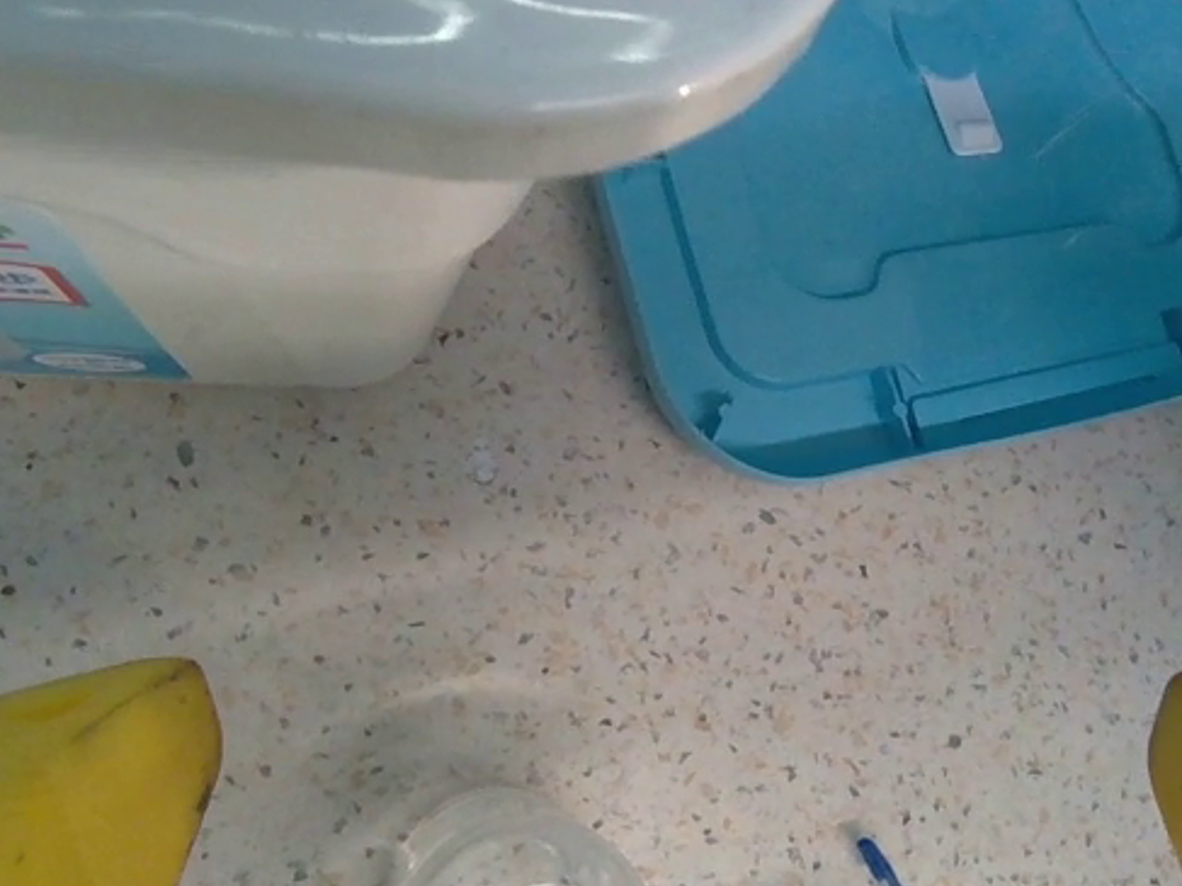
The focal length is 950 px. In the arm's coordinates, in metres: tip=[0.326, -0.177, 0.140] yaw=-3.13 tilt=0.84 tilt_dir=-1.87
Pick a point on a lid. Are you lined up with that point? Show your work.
Lid: pixel (1025, 205)
Spot straight below the gripper: (494, 695)
Error right in the image ≈ 0.149 m
Error up in the image ≈ 0.141 m
Image right, in the arm's axes = (cos(yaw), sin(yaw)) = (cos(-3.13), sin(-3.13)) = (-1.000, -0.012)
Image up, in the arm's axes = (-sin(yaw), cos(yaw)) = (0.012, -1.000)
Move = error right · image right + error up · image up = 0.149 · (-1.000, -0.012) + 0.141 · (0.012, -1.000) = (-0.147, -0.143) m
Target = tip + move = (0.326, -0.177) + (-0.147, -0.143) = (0.179, -0.320) m
Distance to move = √((-0.147)² + (-0.143)²) = 0.205 m
Lined up (within 0.02 m)? 0.205 ≥ 0.02, so no
